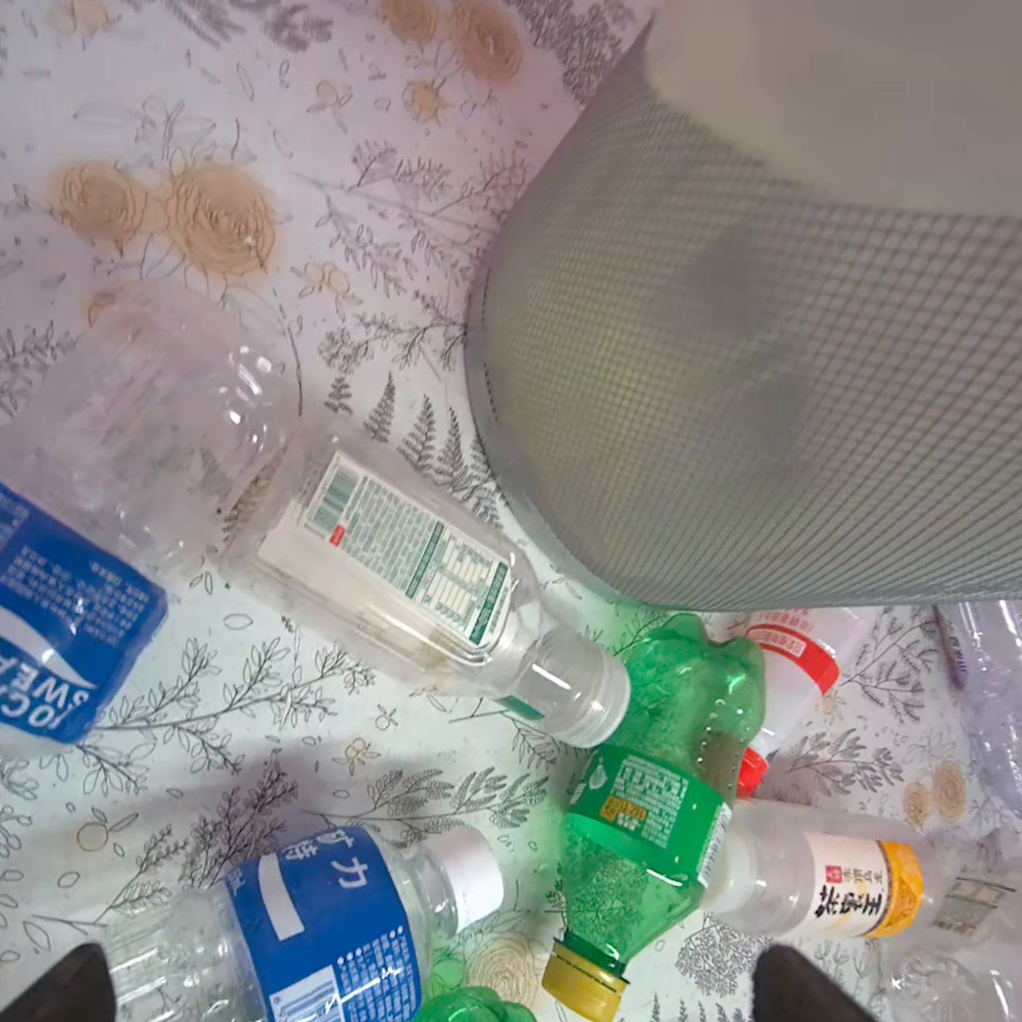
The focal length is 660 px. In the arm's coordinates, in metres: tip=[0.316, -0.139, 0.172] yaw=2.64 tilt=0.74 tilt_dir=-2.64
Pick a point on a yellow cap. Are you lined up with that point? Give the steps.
Yellow cap: pixel (579, 982)
Spot straight below the gripper: (231, 815)
Offset right in the image ~ 0.126 m
Offset up in the image ~ -0.062 m
Image right, in the arm's axes = (cos(yaw), sin(yaw)) = (cos(2.64), sin(2.64)) = (-0.877, 0.481)
Image up, in the arm's axes = (-sin(yaw), cos(yaw)) = (-0.481, -0.877)
Move = offset right * image right + offset up * image up = 0.126 * (-0.877, 0.481) + (-0.062) * (-0.481, -0.877) = (-0.081, 0.115) m
New position = tip + move = (0.316, -0.139) + (-0.081, 0.115) = (0.235, -0.024) m
Distance to move = sqrt((-0.081)**2 + 0.115**2) = 0.141 m
Lined up (within 0.02 m)? 0.141 >= 0.02, so no
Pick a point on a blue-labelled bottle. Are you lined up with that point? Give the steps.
Blue-labelled bottle: pixel (11, 610)
Spot straight below the gripper: (231, 815)
Offset right in the image ~ -0.065 m
Offset up in the image ~ 0.059 m
Image right, in the arm's axes = (cos(yaw), sin(yaw)) = (cos(2.64), sin(2.64)) = (-0.877, 0.481)
Image up, in the arm's axes = (-sin(yaw), cos(yaw)) = (-0.481, -0.877)
Move = offset right * image right + offset up * image up = -0.065 * (-0.877, 0.481) + 0.059 * (-0.481, -0.877) = (0.029, -0.083) m
New position = tip + move = (0.316, -0.139) + (0.029, -0.083) = (0.345, -0.222) m
Distance to move = sqrt(0.029**2 + (-0.083)**2) = 0.088 m
Lined up (within 0.02 m)? 0.088 >= 0.02, so no
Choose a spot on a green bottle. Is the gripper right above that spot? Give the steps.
Green bottle: pixel (652, 794)
Spot straight below the gripper: (231, 815)
Offset right in the image ~ 0.152 m
Offset up in the image ~ 0.004 m
Image right, in the arm's axes = (cos(yaw), sin(yaw)) = (cos(2.64), sin(2.64)) = (-0.877, 0.481)
Image up, in the arm's axes = (-sin(yaw), cos(yaw)) = (-0.481, -0.877)
Move = offset right * image right + offset up * image up = 0.152 * (-0.877, 0.481) + 0.004 * (-0.481, -0.877) = (-0.135, 0.070) m
New position = tip + move = (0.316, -0.139) + (-0.135, 0.070) = (0.181, -0.069) m
Distance to move = sqrt((-0.135)**2 + 0.070**2) = 0.152 m
Lined up (within 0.02 m)? 0.152 >= 0.02, so no
